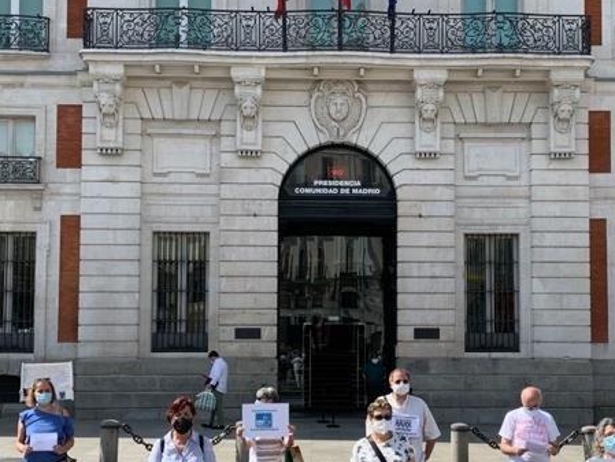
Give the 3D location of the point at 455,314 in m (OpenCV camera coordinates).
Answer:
(3.60, 2.04, 23.93)

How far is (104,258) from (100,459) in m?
7.42

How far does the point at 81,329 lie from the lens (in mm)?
23854

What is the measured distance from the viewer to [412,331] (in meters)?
23.9

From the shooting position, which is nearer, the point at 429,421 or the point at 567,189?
the point at 429,421

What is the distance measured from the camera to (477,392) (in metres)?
23.4

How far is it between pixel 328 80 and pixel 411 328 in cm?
634

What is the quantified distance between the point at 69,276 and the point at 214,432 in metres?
5.80

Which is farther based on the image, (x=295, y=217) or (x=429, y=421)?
(x=295, y=217)

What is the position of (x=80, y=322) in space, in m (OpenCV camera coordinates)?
(-5.42, 2.21, 23.91)

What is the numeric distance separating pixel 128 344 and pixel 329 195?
237 inches

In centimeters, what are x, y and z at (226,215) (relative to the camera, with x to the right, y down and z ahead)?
(-194, -35, 2410)

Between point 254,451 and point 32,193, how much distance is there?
15.6 m

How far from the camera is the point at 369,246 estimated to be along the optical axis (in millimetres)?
26459

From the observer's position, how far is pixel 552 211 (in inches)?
946

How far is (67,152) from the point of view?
80.5 ft

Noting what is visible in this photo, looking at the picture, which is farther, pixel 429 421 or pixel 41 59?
pixel 41 59

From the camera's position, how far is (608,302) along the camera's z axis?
24178 millimetres

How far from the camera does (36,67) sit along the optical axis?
24.7 metres

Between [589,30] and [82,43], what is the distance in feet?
40.5

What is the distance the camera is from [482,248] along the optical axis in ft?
80.2
